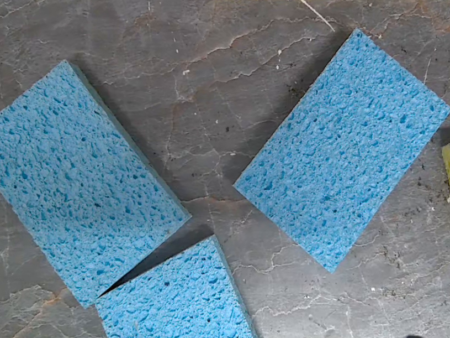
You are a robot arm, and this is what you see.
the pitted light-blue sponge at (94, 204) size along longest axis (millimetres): 118
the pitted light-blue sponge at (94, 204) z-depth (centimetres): 21.9
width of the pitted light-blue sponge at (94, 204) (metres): 0.077
